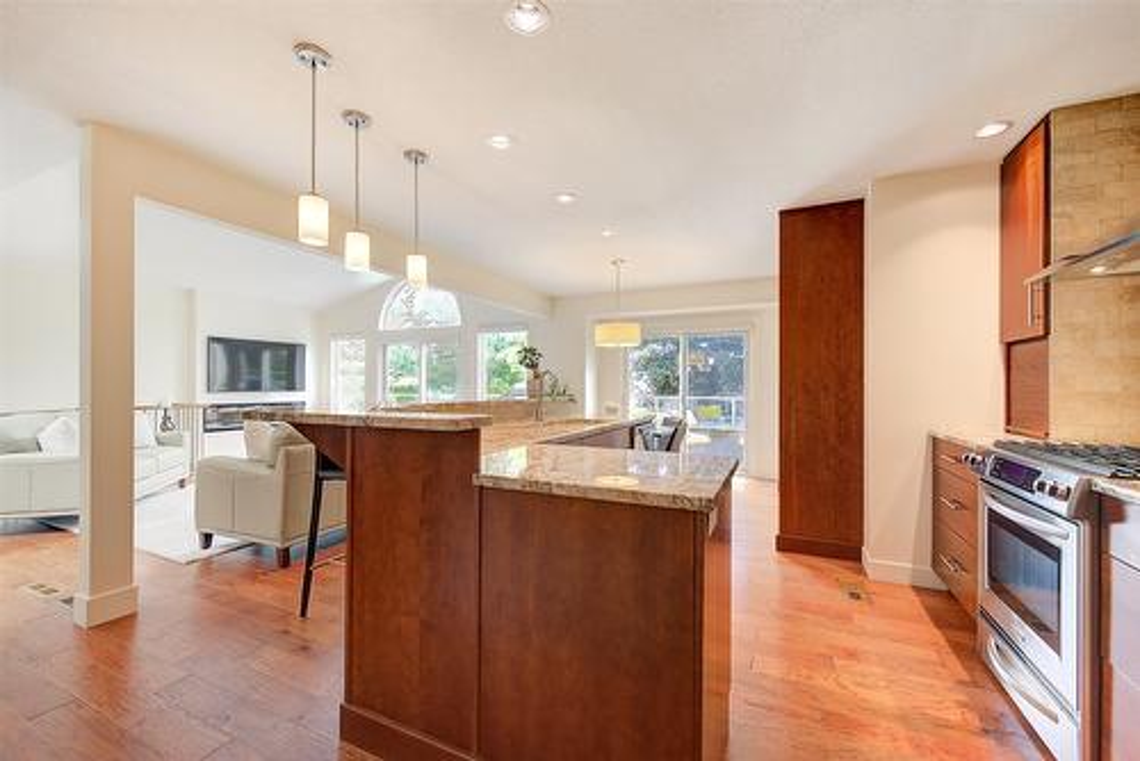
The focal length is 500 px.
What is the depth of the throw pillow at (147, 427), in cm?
537.5
